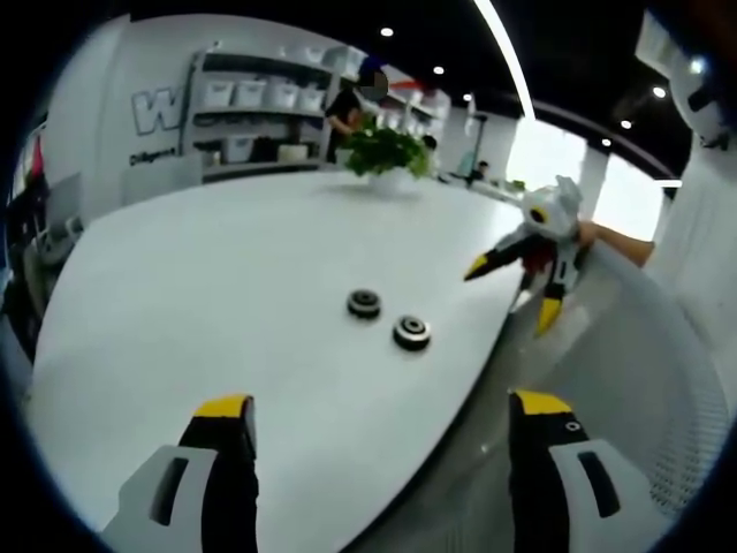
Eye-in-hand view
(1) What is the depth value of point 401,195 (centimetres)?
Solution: 100
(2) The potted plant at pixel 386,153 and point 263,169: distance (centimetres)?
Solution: 219
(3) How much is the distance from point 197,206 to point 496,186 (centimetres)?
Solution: 424
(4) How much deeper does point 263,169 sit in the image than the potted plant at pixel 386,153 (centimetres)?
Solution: 154
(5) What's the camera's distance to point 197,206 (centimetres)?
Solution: 58
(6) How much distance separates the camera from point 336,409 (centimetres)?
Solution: 19
